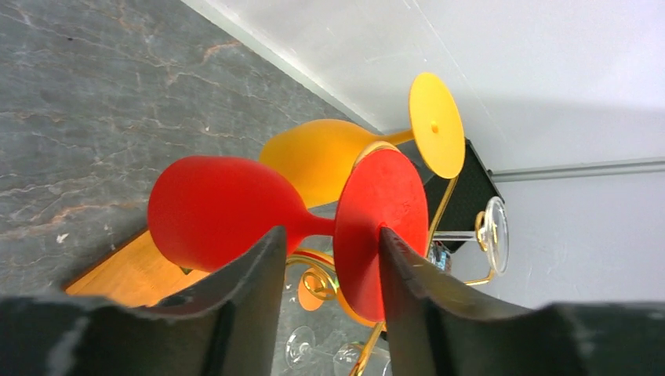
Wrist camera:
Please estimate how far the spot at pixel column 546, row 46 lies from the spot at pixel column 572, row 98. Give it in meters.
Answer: Looks like 0.169 meters.
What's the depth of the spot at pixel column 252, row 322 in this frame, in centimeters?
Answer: 8.3 centimeters from the camera.
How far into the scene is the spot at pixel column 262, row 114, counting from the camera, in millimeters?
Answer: Roughly 533 millimeters.
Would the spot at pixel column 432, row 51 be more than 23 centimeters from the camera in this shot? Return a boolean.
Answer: true
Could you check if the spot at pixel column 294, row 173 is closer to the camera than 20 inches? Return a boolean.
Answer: true
